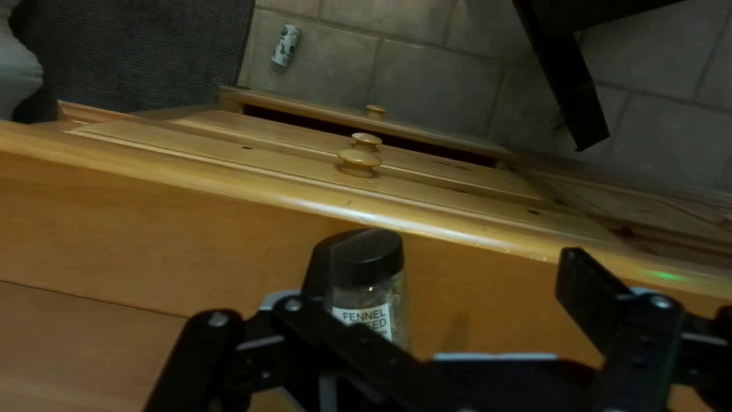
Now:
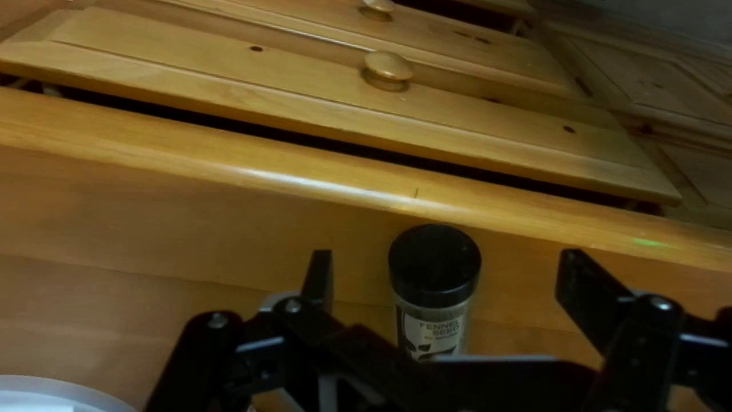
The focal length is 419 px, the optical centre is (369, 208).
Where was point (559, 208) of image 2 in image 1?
[494, 226]
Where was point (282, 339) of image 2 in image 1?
on the gripper
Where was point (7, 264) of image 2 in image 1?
out of view
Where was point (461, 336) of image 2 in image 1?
[391, 327]
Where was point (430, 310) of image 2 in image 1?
[344, 281]
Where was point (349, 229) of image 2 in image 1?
[284, 235]
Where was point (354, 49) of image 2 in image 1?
[337, 158]
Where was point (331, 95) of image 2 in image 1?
[304, 174]
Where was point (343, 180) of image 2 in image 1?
[281, 188]
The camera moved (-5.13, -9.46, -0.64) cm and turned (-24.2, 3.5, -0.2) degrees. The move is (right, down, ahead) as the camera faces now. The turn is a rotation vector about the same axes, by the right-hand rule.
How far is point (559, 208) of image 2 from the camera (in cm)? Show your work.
Same point in image 1: (494, 226)
Lens distortion: small
Corrected for the turn = (494, 226) rotated by (24.2, -3.5, 0.2) degrees = (475, 43)
Parallax in y = 43 - 208 = -165 px
Pixels from centre = 43 - 208 = -165 px
Depth = (focal length * move down - pixels from centre * move ahead) / parallax = (419 * (-9.46) - (-165) * (-0.64)) / (-165) = (-3963.74 - 105.6) / (-165) = -4069.34 / (-165) = 24.7 cm
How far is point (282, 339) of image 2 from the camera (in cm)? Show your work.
Same point in image 1: it moves with the camera, so can't triangulate
Estimated depth: about 11.2 cm
